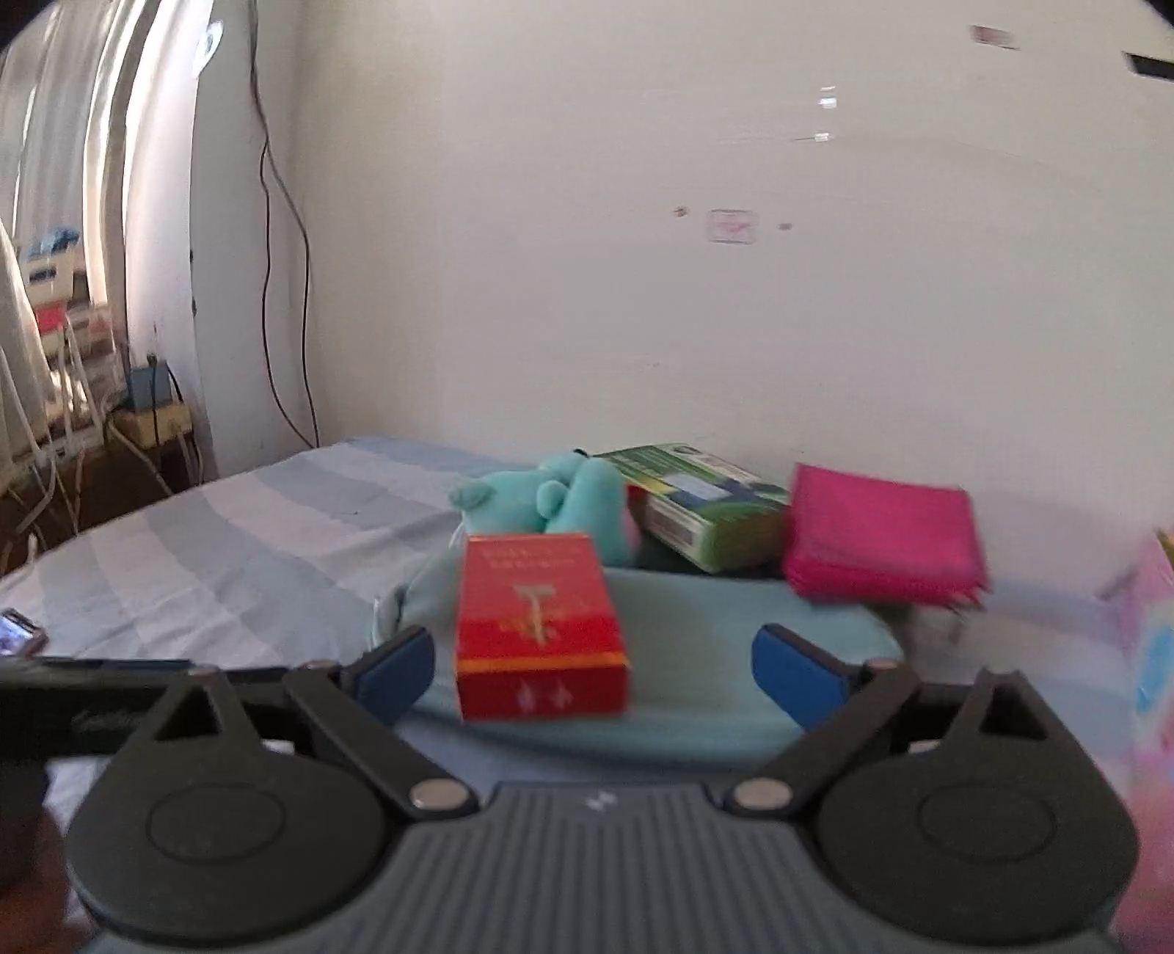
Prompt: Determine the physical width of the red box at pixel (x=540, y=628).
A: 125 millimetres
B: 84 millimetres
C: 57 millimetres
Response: C

